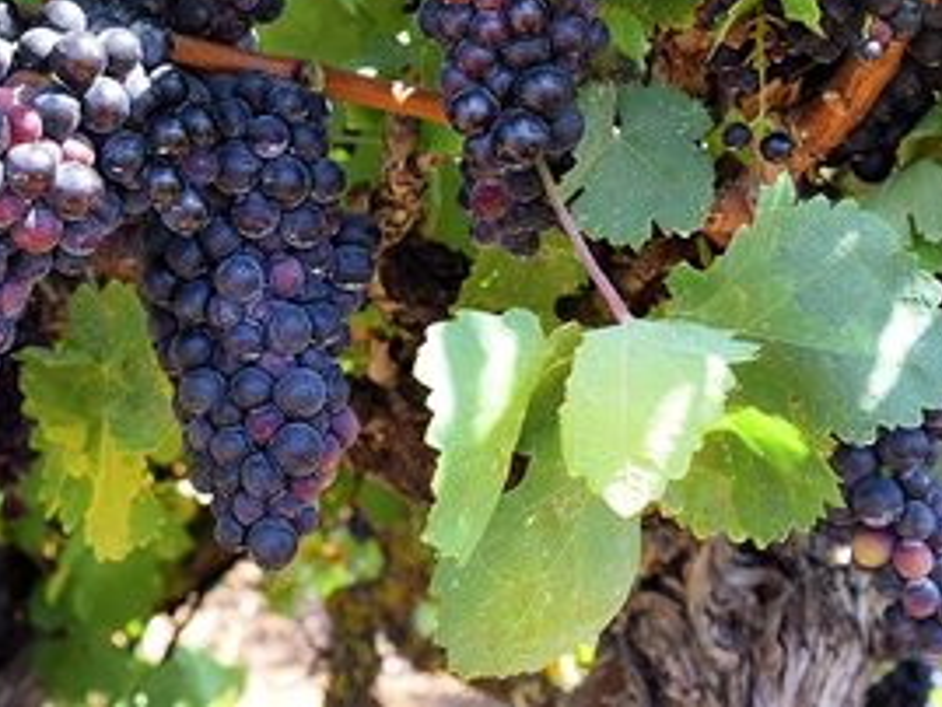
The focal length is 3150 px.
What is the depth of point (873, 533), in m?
1.08
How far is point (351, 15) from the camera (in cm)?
140.1
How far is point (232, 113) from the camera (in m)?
1.05
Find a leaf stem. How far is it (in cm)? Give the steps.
Position in the image: (583, 250)
Endpoints: (541, 162), (625, 323)
Size in the image = √((625 − 541)² + (323 − 162)²) = 182 px
Real size ≈ 6.1 cm
Distance from the camera = focal length × real size / size in the image = 3150 × 6.1 / 182 = 105.6 cm
